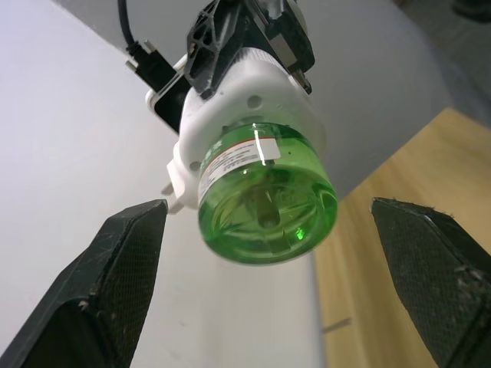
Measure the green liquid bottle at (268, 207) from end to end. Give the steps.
Physical size ≈ 5.1 cm
Endpoints: (268, 123), (268, 263)
Apparent size = 263 - 123 = 140 px
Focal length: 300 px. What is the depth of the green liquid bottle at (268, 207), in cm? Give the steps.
Distance from the camera = focal length × physical size / apparent size = 300 × 5.1 / 140 = 10.9 cm
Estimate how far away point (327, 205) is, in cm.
10.3
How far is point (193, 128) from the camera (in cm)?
11.4
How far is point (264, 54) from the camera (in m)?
0.127
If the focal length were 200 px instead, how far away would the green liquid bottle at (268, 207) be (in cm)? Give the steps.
Distance from the camera = focal length × physical size / apparent size = 200 × 5.1 / 140 = 7.3 cm
